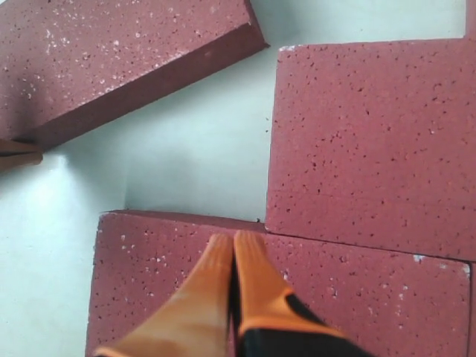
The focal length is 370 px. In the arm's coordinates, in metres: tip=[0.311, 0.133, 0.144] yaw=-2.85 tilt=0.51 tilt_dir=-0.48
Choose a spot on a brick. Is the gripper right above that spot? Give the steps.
Brick: pixel (83, 63)
Going straight down, the gripper lands at: (299, 215)
Offset right in the image ≈ -0.170 m
Offset up in the image ≈ 0.104 m
Image right, in the arm's axes = (cos(yaw), sin(yaw)) = (cos(-2.85), sin(-2.85)) = (-0.958, -0.287)
Image up, in the arm's axes = (-sin(yaw), cos(yaw)) = (0.287, -0.958)
Move = offset right * image right + offset up * image up = -0.170 * (-0.958, -0.287) + 0.104 * (0.287, -0.958) = (0.193, -0.051) m
Goal = tip + move = (0.311, 0.133) + (0.193, -0.051) = (0.504, 0.082) m
Length of the move = sqrt(0.193^2 + (-0.051)^2) = 0.200 m
Lined up (within 0.02 m)? 0.200 >= 0.02, so no
